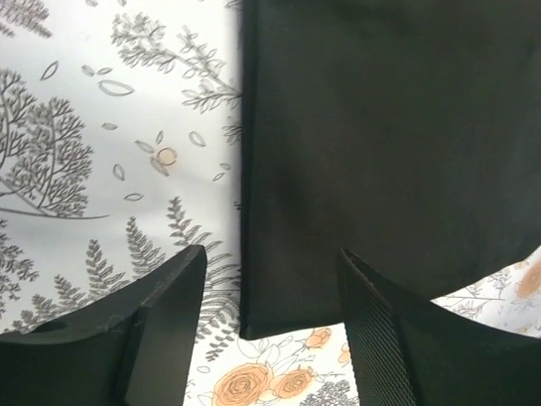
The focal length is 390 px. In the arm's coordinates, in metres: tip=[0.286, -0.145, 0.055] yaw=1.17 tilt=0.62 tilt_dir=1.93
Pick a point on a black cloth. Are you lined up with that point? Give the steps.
Black cloth: pixel (421, 128)
Going straight down, the gripper lands at: (228, 213)
Error right in the image: about 0.110 m
Error up in the image: about 0.028 m
Image right, in the arm's axes = (cos(yaw), sin(yaw)) = (cos(1.17), sin(1.17)) = (0.390, 0.921)
Image up, in the arm's axes = (-sin(yaw), cos(yaw)) = (-0.921, 0.390)
Move = error right * image right + error up * image up = 0.110 * (0.390, 0.921) + 0.028 * (-0.921, 0.390) = (0.017, 0.112) m
Target = tip + move = (0.286, -0.145) + (0.017, 0.112) = (0.303, -0.033) m
Distance to move = sqrt(0.017^2 + 0.112^2) = 0.113 m
Lined up (within 0.02 m)? 0.113 >= 0.02, so no
